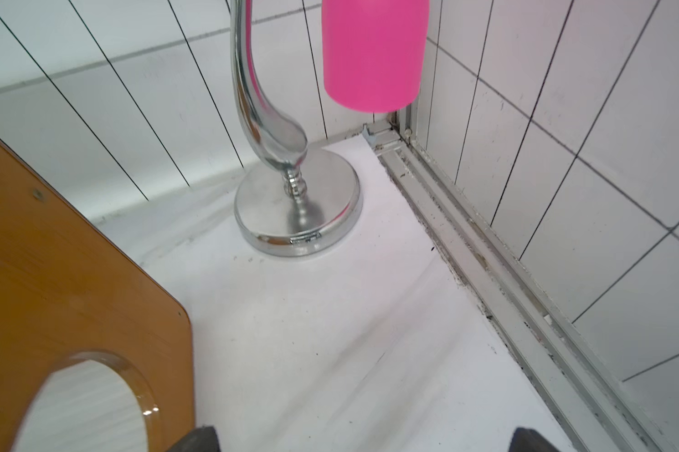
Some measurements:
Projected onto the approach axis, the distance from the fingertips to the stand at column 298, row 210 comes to 0.27 m.
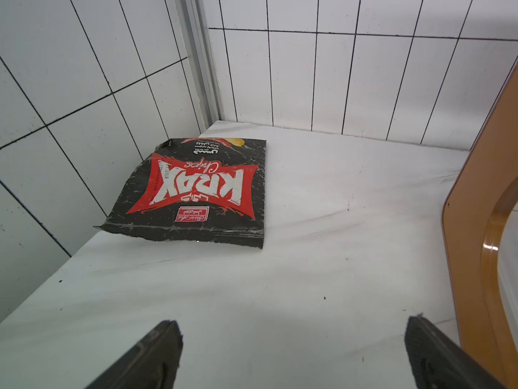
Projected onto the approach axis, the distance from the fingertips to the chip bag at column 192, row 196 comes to 0.20 m.
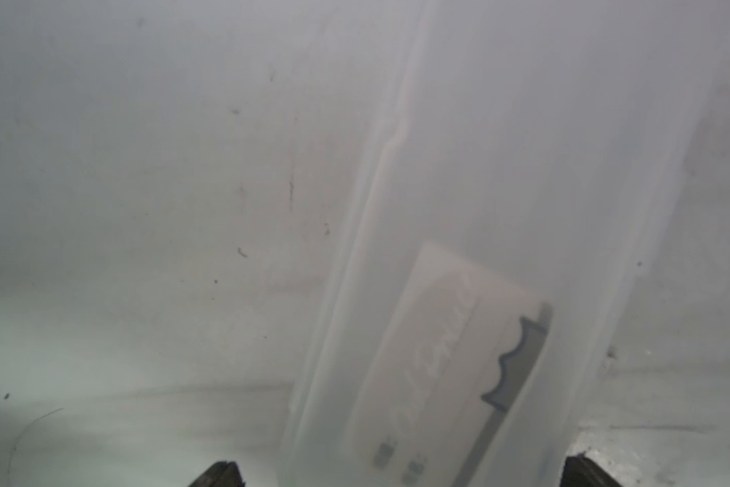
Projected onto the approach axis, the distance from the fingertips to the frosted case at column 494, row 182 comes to 0.04 m.
